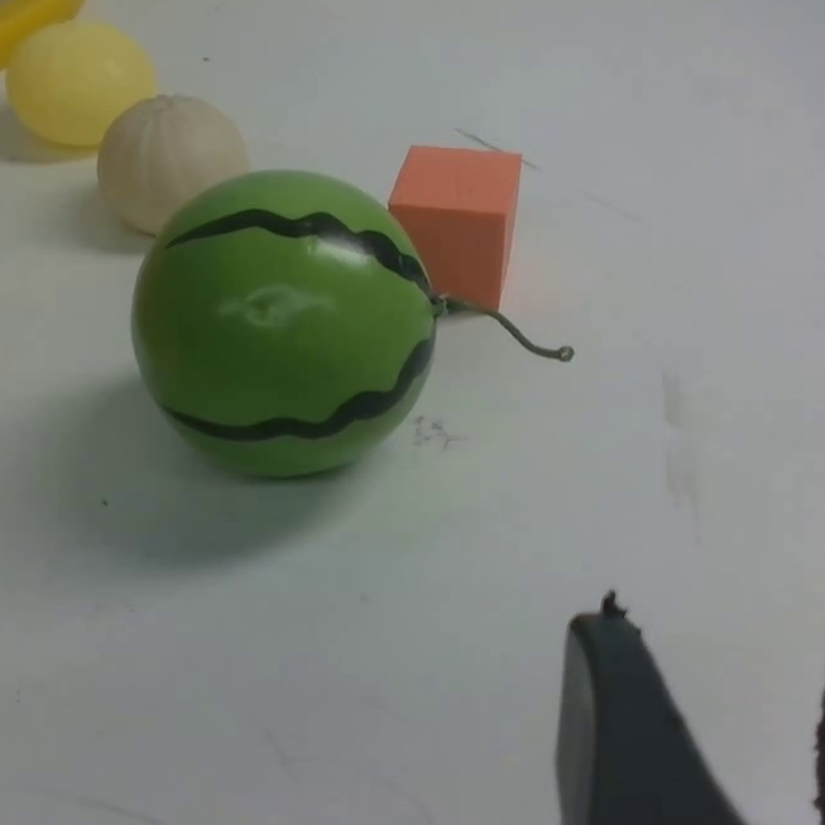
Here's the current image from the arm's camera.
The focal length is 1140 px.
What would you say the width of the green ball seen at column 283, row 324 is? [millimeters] 69 millimetres
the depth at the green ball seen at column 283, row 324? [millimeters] 248 millimetres
